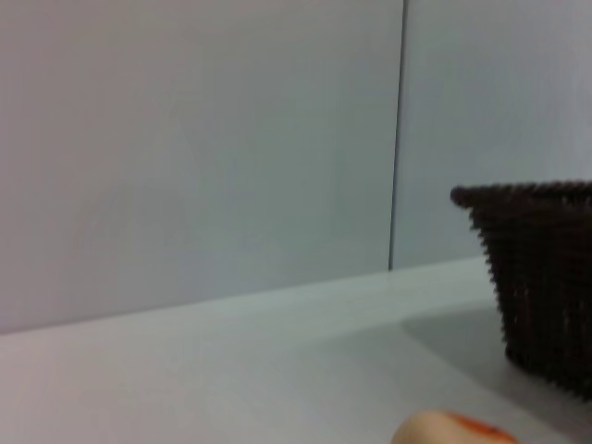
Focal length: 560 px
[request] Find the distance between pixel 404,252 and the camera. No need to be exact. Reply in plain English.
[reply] The z-distance from the camera to pixel 404,252 is 0.68 meters.
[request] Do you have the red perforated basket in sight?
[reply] no
